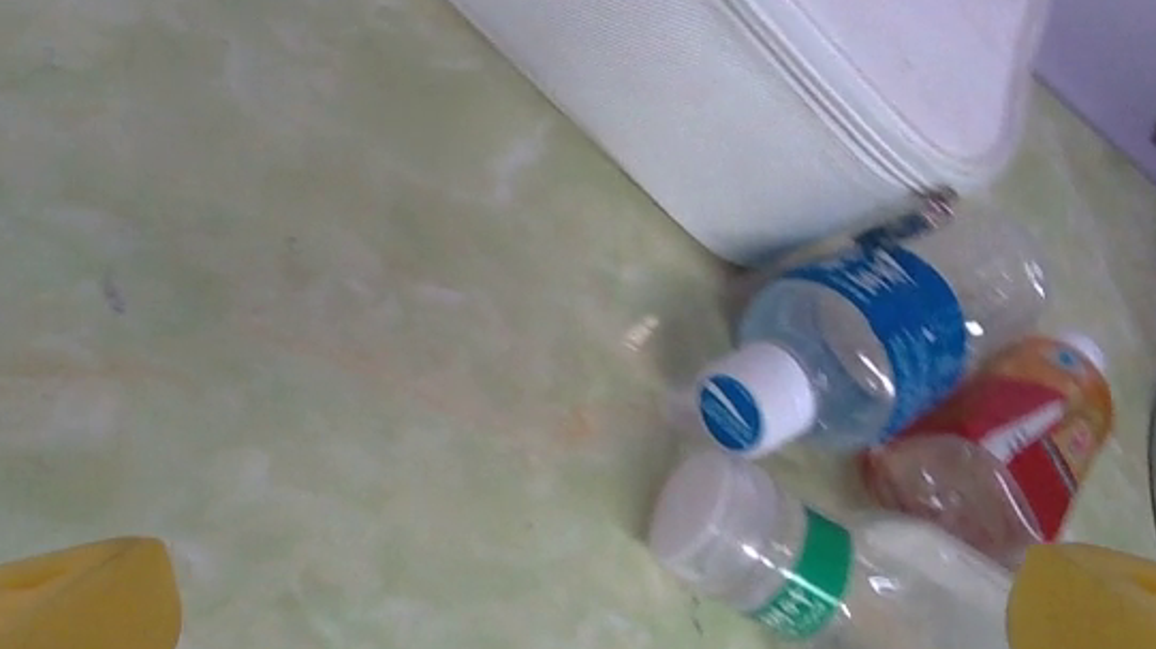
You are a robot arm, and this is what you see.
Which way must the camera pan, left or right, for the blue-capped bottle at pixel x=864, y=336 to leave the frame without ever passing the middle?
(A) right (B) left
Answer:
B
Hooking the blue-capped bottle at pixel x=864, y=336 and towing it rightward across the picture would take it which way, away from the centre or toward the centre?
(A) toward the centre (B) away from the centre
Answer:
B
